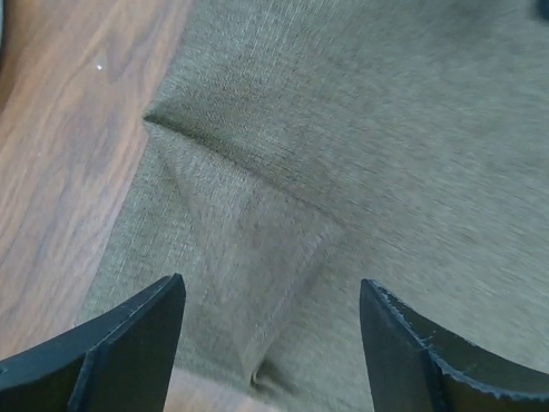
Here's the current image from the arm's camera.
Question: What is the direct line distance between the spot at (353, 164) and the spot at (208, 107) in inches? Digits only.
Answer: 3.0

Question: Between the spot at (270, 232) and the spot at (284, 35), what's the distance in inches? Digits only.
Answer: 3.8

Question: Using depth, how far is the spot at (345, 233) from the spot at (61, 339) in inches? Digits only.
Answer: 5.9

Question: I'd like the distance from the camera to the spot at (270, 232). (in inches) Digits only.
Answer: 8.7

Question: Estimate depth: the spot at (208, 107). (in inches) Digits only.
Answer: 8.5

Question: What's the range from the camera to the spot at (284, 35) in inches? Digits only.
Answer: 8.3

